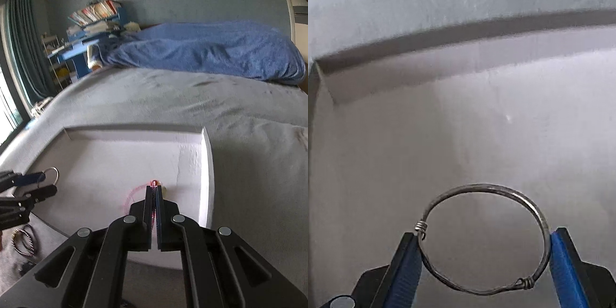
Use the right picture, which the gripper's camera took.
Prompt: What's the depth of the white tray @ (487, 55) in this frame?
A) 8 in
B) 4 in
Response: A

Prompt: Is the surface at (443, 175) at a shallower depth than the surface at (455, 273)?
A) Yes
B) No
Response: B

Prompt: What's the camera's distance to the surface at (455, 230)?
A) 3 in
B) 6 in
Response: B

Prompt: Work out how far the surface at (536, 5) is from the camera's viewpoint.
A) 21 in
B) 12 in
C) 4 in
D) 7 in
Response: B

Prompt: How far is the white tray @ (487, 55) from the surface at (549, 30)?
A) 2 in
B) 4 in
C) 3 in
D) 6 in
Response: A

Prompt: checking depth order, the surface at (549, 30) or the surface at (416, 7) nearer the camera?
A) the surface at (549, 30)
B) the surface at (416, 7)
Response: A

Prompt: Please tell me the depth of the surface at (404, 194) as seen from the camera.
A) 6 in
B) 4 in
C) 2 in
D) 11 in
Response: A

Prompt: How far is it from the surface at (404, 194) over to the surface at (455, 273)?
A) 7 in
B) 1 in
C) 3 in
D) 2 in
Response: D

